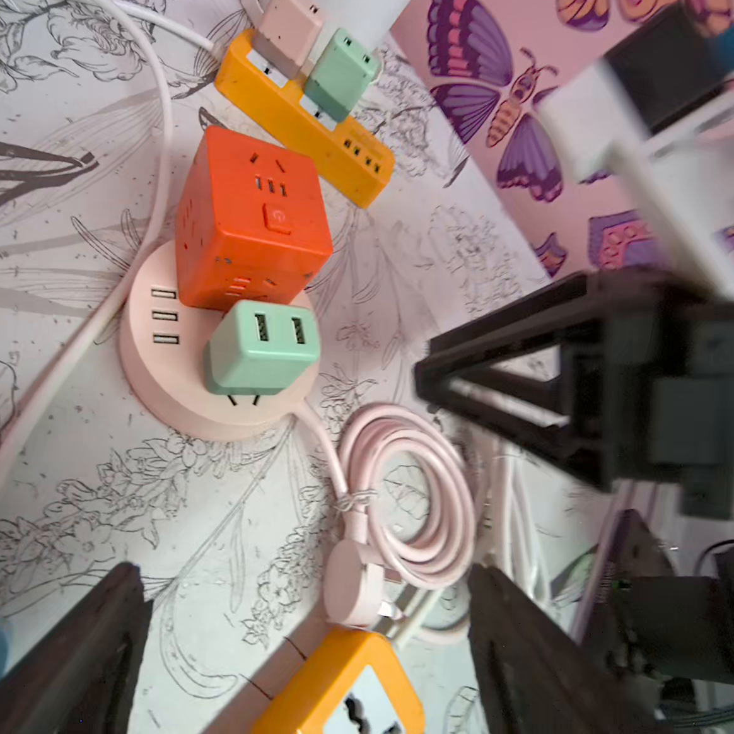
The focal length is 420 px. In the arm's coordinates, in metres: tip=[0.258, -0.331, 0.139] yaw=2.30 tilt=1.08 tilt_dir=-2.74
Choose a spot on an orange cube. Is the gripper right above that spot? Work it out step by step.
Orange cube: at (252, 231)
Going straight down, the gripper lands at: (166, 596)
Gap right in the picture: about -0.009 m, after correcting for the viewing angle (in raw pixels, the point is right of the landing spot)
Gap up in the picture: about 0.128 m
Picture right, in the arm's axes = (cos(yaw), sin(yaw)) = (cos(2.30), sin(2.30)) = (-0.666, 0.746)
Picture up, in the arm's axes = (-sin(yaw), cos(yaw)) = (-0.746, -0.666)
Move = gap right * picture right + gap up * picture up = -0.009 * (-0.666, 0.746) + 0.128 * (-0.746, -0.666) = (-0.089, -0.092) m
Target = tip + move = (0.258, -0.331) + (-0.089, -0.092) = (0.169, -0.423) m
Length of the move = sqrt((-0.089)^2 + (-0.092)^2) = 0.128 m
Lined up (within 0.02 m)? 0.128 >= 0.02, so no
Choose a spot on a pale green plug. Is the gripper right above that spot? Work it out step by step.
Pale green plug: at (265, 346)
Going straight down, the gripper lands at: (166, 596)
Gap right in the picture: about 0.007 m
Gap up in the picture: about 0.085 m
Picture right, in the arm's axes = (cos(yaw), sin(yaw)) = (cos(2.30), sin(2.30)) = (-0.666, 0.746)
Picture up, in the arm's axes = (-sin(yaw), cos(yaw)) = (-0.746, -0.666)
Move = gap right * picture right + gap up * picture up = 0.007 * (-0.666, 0.746) + 0.085 * (-0.746, -0.666) = (-0.068, -0.051) m
Target = tip + move = (0.258, -0.331) + (-0.068, -0.051) = (0.190, -0.382) m
Length of the move = sqrt((-0.068)^2 + (-0.051)^2) = 0.085 m
Lined up (within 0.02 m)? 0.085 >= 0.02, so no
